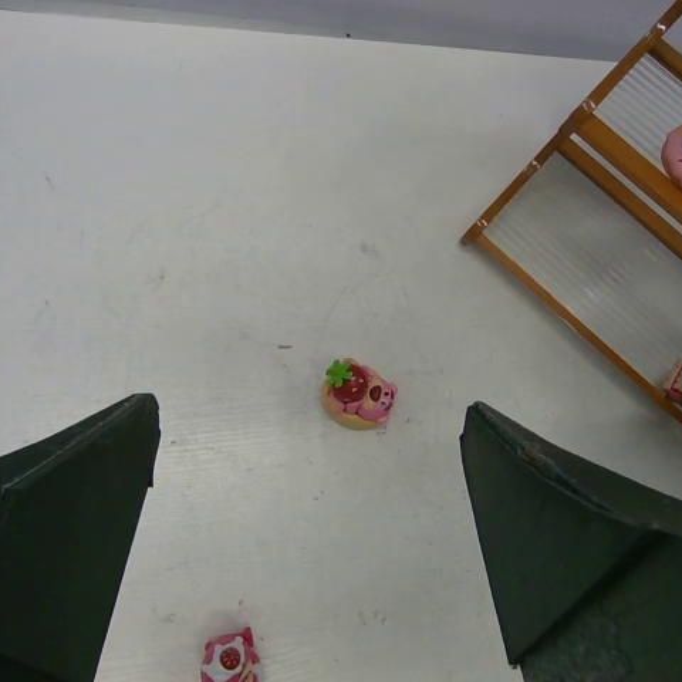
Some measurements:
> From fingertips to the pink toy seen at [230, 657], what's the distance? Report lengths in cm. Tell me briefly.
Estimated at 28.6 centimetres.
